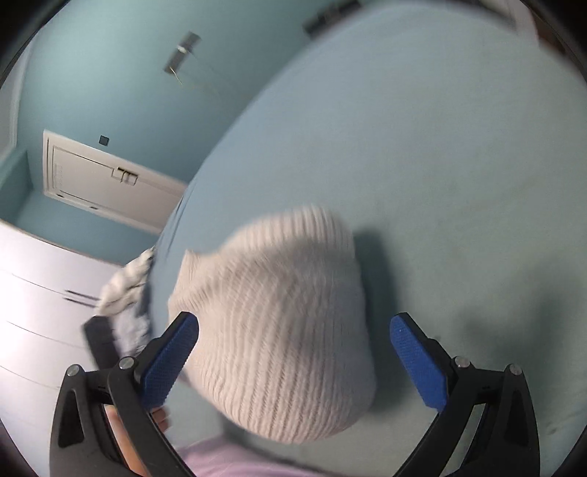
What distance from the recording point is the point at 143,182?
1.80m

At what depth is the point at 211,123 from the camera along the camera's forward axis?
1.46 m

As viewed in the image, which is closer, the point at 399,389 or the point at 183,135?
the point at 399,389

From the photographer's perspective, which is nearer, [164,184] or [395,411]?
[395,411]

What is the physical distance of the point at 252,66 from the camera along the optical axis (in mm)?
1104

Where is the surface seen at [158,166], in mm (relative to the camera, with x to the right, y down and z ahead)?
(-1258, -812, 1701)

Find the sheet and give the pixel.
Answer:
[440, 164]

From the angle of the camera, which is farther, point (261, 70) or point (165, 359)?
point (261, 70)

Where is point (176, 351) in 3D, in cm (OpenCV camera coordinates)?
(-5.3, 4.2, 8.5)

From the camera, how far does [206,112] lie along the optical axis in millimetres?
1360

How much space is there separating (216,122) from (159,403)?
184.4 cm

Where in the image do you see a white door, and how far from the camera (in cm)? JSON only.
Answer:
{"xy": [106, 179], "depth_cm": 163.4}

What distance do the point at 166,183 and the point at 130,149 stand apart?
53.4 cm

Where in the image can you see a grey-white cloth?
(124, 293)

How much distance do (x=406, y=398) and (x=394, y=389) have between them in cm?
1.2

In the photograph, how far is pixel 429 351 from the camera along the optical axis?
0.07 meters

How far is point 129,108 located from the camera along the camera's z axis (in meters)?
1.13

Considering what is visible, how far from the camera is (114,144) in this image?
134.8 centimetres

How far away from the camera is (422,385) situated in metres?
0.07

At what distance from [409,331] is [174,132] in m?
1.99
